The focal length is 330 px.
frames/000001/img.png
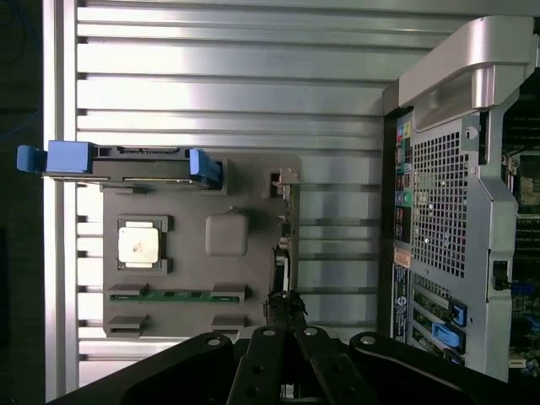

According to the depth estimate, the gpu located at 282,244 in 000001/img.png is 30.8 cm from the camera.
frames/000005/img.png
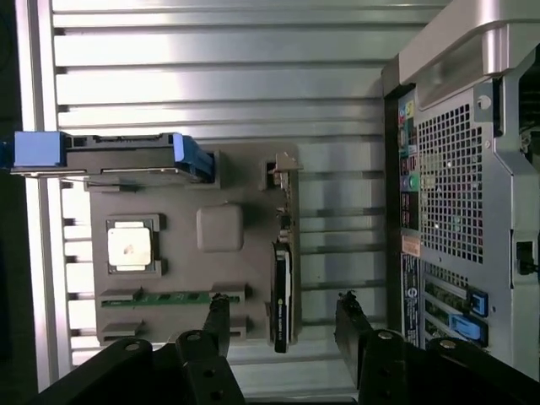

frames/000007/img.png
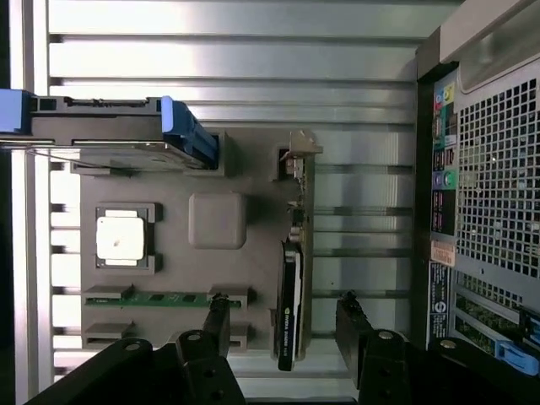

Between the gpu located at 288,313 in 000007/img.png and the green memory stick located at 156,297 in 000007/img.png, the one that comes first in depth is the gpu.
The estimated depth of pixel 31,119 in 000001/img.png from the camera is 125.8 cm.
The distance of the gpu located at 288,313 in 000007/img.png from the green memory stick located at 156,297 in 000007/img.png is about 13.2 cm.
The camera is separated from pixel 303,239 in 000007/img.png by 23.6 cm.
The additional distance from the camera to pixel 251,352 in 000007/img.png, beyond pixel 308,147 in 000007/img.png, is 13.5 cm.
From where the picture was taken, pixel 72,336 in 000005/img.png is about 35.8 cm away.
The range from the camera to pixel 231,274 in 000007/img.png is 31.3 cm.
